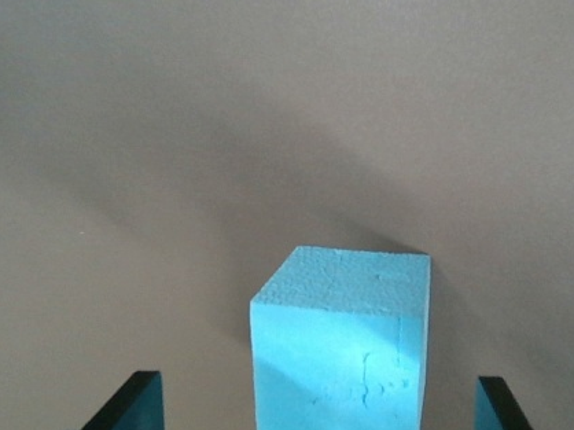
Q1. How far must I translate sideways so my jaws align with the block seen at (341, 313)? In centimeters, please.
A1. right by 0.6 cm

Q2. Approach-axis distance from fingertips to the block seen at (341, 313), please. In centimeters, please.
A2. 1.4 cm

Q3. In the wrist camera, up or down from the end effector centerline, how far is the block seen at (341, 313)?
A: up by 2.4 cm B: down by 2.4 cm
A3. A

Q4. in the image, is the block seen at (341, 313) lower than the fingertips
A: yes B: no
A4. B

